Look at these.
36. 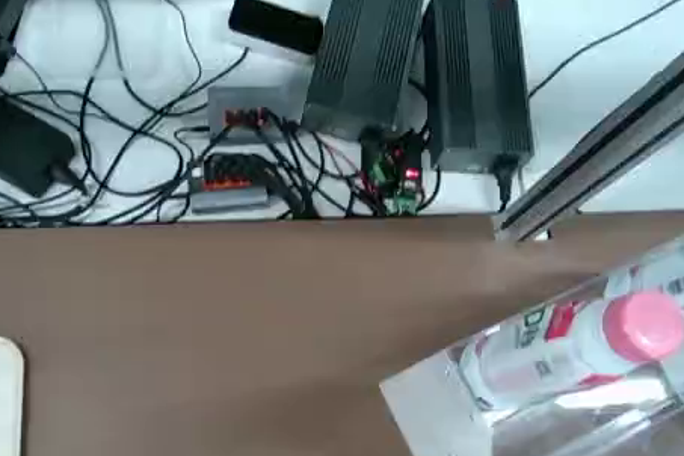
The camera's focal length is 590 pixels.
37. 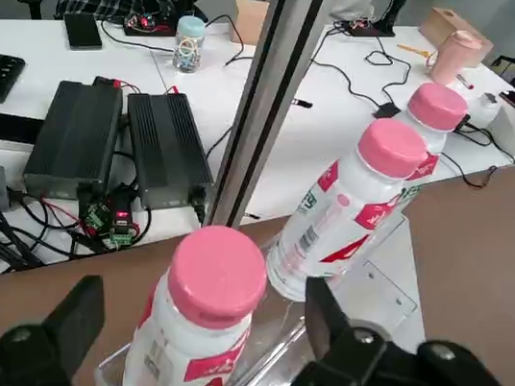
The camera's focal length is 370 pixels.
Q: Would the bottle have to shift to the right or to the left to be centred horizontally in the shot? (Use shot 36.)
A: left
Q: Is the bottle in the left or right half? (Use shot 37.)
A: right
